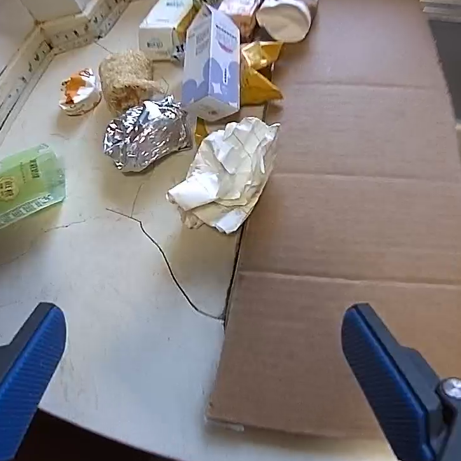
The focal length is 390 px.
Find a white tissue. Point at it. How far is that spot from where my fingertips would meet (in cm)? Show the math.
Where the fingertips would meet: pixel (206, 306), depth ≈ 12.9 cm
White tissue: pixel (218, 194), depth ≈ 26.6 cm
Forward = object depth − fingertip depth = 26.6 − 12.9 = 13.7 cm
Right of the fingertips ≈ 0.9 cm
Down from the fingertips ≈ -4.0 cm
Distance = √(forward² + right² + down²) = √(13.7² + 0.9² + (-4.0)²) = 14.3 cm
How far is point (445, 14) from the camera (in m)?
0.360
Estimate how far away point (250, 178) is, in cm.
25.9
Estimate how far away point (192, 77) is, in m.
0.310
